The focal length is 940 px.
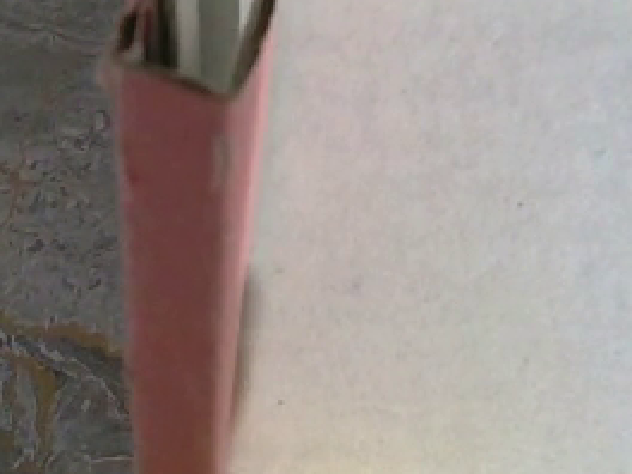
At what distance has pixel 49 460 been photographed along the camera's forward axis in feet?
0.601

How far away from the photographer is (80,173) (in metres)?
0.192

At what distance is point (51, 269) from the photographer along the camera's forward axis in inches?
7.46

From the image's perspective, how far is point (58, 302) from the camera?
188 mm

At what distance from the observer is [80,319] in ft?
0.613

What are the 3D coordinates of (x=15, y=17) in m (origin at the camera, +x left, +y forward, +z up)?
(0.066, 0.200, 0.048)

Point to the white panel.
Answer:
(585,132)

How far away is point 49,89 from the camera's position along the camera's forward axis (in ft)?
0.642

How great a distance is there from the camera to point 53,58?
197 mm

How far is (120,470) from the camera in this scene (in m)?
0.181
